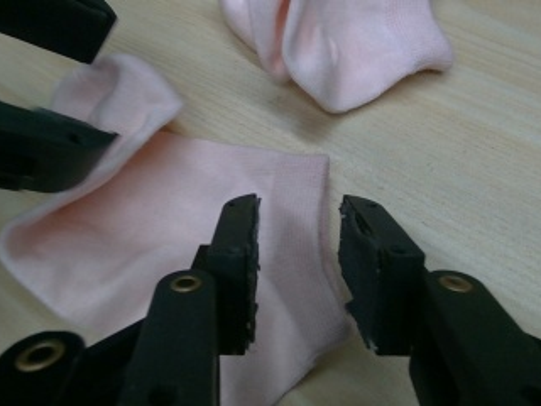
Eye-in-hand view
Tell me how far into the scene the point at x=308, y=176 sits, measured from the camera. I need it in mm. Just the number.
133
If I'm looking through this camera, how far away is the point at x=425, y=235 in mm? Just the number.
121
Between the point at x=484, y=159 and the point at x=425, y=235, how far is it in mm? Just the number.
35
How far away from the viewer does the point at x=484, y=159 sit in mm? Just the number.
128
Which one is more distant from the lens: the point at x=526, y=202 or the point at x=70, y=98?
point at x=70, y=98
